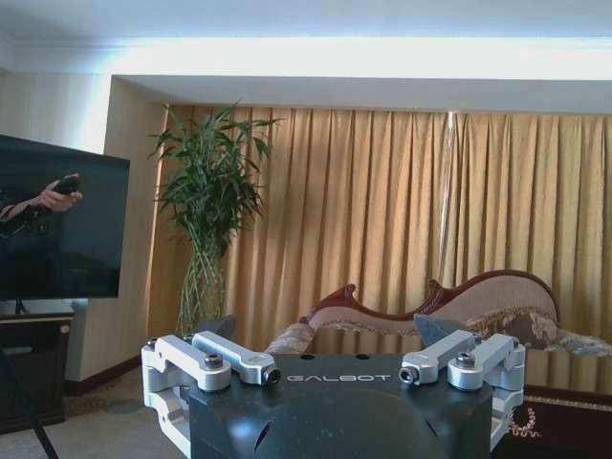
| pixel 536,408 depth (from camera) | 97 cm |
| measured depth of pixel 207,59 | 260 cm |
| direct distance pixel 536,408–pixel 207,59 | 266 cm |
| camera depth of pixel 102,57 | 271 cm |
